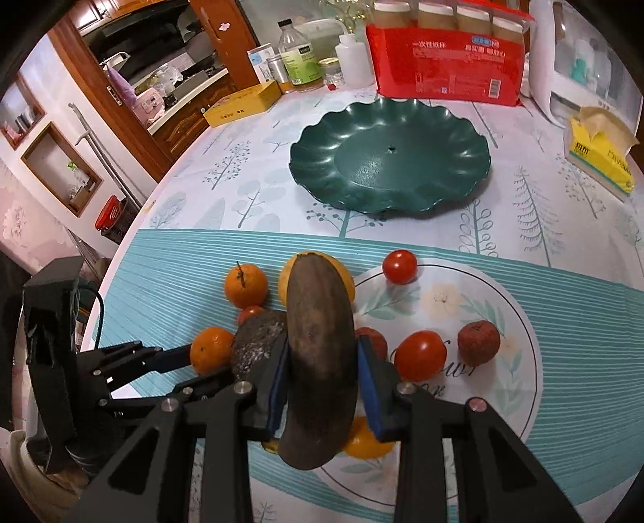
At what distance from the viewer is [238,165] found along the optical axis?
353mm

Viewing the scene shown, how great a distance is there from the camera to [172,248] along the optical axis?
30.3 centimetres

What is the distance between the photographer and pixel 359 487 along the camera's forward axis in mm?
128

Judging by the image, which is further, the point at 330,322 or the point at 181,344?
the point at 181,344

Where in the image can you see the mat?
[564, 322]

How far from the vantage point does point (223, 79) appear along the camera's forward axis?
4.020 ft

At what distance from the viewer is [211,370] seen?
0.540 feet

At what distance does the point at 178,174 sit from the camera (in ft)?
1.40

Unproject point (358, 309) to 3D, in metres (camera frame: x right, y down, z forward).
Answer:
(0.029, 0.026, 0.194)

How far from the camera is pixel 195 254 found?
0.28 m

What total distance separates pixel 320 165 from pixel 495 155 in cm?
23.0

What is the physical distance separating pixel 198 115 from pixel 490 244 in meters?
1.67

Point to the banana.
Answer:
(320, 362)

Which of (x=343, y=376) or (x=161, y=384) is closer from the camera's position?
(x=343, y=376)

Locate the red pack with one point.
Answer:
(447,56)

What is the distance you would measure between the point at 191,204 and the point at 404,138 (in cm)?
33.0

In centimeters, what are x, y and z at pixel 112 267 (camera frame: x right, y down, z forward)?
(-41.3, -1.9, 35.3)

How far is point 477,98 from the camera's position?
0.29 metres

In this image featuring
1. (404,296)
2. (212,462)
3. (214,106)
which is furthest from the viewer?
(214,106)

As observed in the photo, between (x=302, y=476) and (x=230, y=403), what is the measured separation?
0.443 ft
